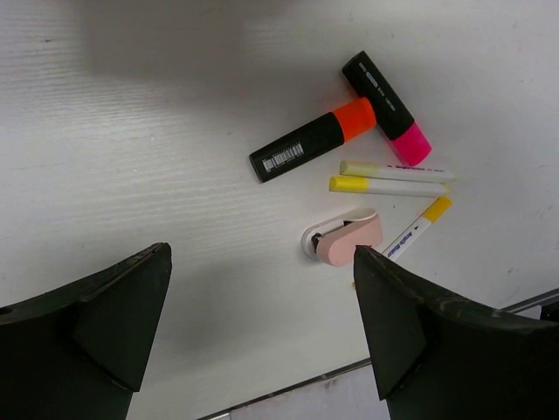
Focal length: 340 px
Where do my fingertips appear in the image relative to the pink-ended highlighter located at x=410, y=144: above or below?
The fingertips appear below the pink-ended highlighter located at x=410, y=144 in the image.

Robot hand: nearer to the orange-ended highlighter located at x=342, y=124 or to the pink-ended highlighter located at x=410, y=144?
The orange-ended highlighter is closer.

